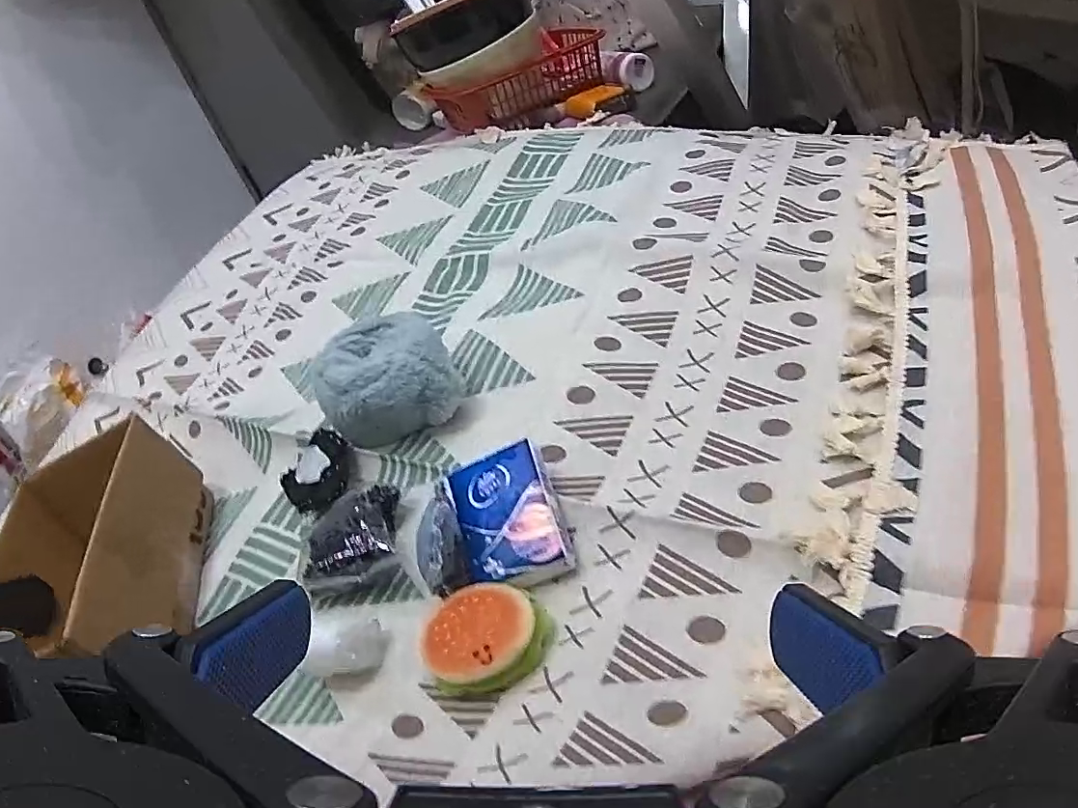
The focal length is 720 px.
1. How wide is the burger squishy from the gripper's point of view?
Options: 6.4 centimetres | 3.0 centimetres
6.4 centimetres
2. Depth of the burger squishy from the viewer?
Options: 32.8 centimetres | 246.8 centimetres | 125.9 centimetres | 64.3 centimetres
32.8 centimetres
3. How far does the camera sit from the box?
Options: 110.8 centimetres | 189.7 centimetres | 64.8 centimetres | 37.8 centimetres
37.8 centimetres
